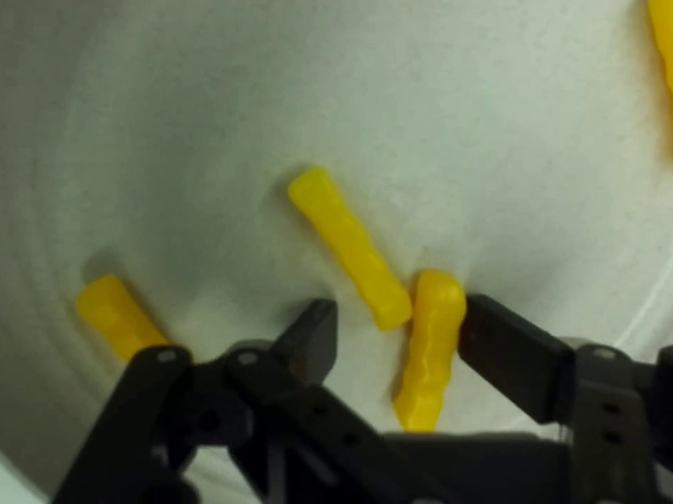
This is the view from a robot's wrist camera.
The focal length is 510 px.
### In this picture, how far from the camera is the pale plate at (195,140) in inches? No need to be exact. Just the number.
5

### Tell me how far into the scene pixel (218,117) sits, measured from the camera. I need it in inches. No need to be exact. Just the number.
5

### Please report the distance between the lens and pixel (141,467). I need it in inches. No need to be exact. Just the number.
3

